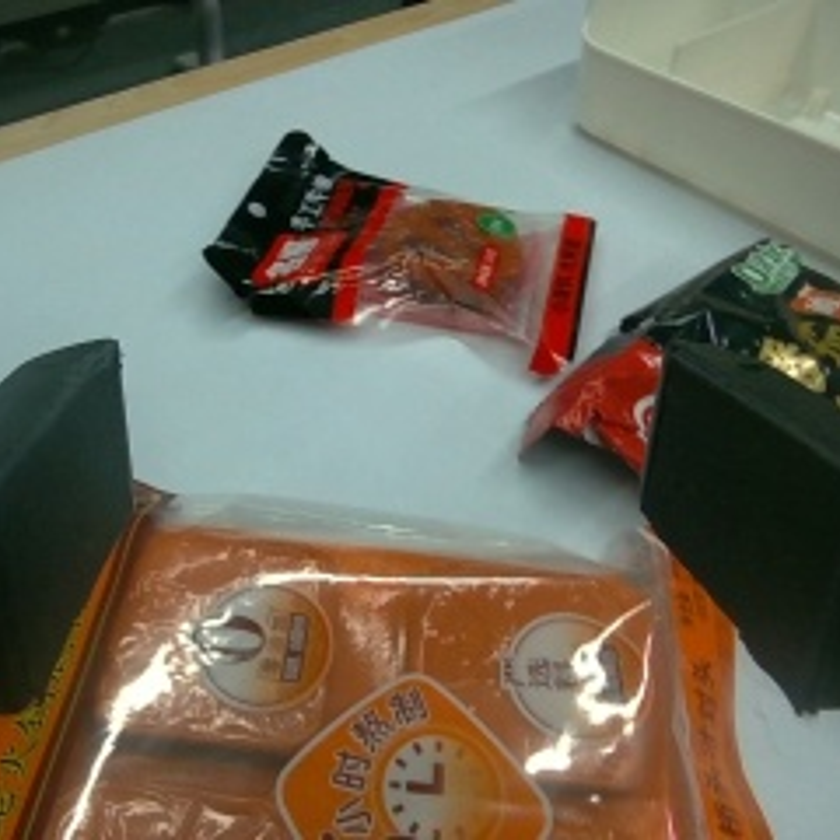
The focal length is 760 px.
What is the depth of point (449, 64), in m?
0.485
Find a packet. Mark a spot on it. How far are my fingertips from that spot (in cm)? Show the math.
Where the fingertips would meet: at (376, 387), depth ≈ 10.8 cm
Packet: at (344, 246), depth ≈ 31.8 cm
Forward = object depth - fingertip depth = 31.8 - 10.8 = 21.0 cm
Right of the fingertips ≈ -0.4 cm
Down from the fingertips ≈ -6.8 cm
Straight-line distance = sqrt(forward^2 + right^2 + down^2) = sqrt(21.0^2 + (-0.4)^2 + (-6.8)^2) = 22.1 cm
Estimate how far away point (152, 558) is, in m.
0.215
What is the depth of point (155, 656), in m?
0.195
